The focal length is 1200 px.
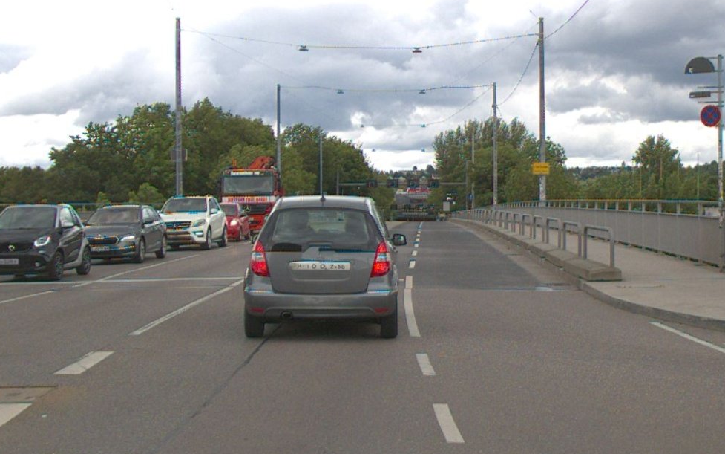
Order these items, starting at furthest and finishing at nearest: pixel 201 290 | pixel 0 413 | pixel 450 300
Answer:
1. pixel 201 290
2. pixel 450 300
3. pixel 0 413

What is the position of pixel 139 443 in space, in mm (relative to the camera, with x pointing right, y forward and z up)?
(-1451, 8009, -1354)

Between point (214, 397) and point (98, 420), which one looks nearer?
point (98, 420)

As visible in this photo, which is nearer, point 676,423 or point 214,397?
point 676,423

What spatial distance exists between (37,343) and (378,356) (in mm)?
3962

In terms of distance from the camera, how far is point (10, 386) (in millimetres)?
10588

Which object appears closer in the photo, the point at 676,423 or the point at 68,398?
the point at 676,423

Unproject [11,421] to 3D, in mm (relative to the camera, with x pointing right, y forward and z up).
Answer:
(-2540, 8944, -1344)

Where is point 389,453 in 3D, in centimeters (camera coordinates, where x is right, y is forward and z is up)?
(18, 775, -139)

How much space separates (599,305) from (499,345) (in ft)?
17.1

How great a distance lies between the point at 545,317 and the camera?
16.1 m

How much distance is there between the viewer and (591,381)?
10.7 metres

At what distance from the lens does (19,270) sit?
81.8 feet

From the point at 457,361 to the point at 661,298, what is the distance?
21.9 feet

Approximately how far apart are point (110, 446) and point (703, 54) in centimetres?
1764

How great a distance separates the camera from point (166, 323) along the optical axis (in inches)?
612

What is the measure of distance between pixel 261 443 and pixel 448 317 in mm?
8317

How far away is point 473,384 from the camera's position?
10.6 meters

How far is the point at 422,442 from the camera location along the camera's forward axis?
8074 mm

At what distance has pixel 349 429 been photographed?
8.53 m

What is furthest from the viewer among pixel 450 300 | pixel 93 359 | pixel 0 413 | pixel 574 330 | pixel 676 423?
pixel 450 300

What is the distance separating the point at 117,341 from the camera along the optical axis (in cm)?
1375

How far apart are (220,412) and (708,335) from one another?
713 centimetres
